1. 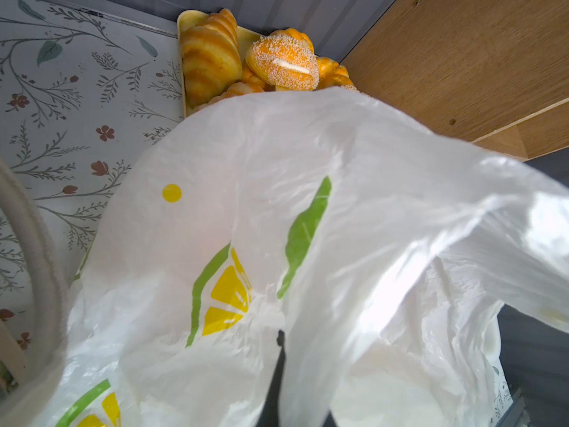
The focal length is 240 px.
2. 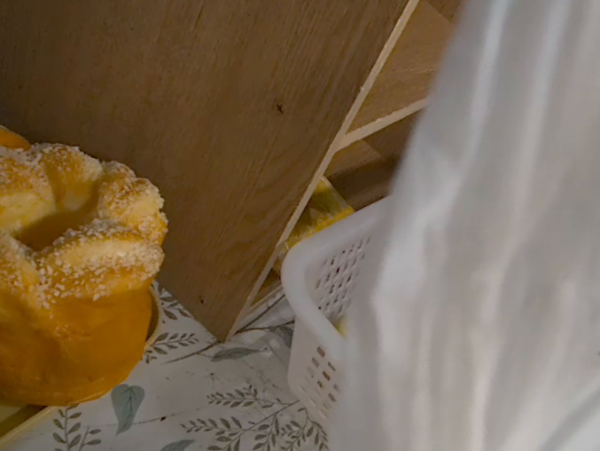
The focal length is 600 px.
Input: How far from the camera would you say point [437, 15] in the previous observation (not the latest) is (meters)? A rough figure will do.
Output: Around 0.34 m
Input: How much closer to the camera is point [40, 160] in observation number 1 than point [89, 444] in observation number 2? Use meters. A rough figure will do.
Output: 0.11 m
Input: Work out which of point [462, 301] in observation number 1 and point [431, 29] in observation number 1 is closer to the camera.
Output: Point [462, 301] in observation number 1
